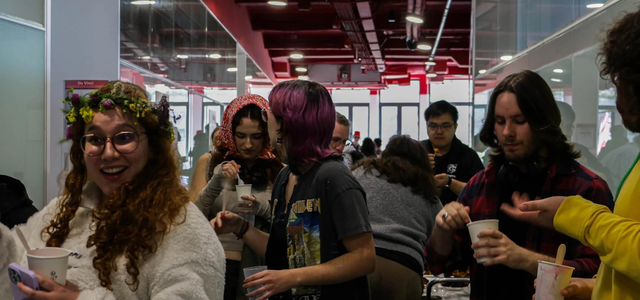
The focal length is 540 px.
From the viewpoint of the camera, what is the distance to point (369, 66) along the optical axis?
696 inches

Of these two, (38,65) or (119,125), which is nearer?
(119,125)

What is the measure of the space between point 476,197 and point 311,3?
10.6 m

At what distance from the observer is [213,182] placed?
253 cm

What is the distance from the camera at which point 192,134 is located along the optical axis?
21.7ft

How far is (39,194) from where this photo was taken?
3877mm

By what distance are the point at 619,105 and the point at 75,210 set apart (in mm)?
1522

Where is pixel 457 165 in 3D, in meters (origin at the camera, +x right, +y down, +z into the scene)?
(1.07, 0.12, 4.14)

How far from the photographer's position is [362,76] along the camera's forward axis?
2053 centimetres

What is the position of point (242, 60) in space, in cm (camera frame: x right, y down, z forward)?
(-159, -184, 1094)

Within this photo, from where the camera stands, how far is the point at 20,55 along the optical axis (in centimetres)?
368

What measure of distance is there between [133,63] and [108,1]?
59cm

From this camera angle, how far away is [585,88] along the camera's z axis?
9.85 ft

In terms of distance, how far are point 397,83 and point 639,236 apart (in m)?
20.4

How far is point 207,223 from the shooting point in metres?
1.60

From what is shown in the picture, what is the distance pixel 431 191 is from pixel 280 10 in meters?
10.3

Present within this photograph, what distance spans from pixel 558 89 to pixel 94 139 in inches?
114

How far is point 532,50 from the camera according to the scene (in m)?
4.08

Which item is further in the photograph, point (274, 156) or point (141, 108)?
point (274, 156)

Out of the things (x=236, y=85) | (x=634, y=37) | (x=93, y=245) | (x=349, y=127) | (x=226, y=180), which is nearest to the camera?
(x=634, y=37)

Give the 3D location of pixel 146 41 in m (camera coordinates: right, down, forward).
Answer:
(-1.64, -1.03, 5.06)

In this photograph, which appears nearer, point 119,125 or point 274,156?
point 119,125

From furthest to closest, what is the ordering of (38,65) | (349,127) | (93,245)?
1. (349,127)
2. (38,65)
3. (93,245)
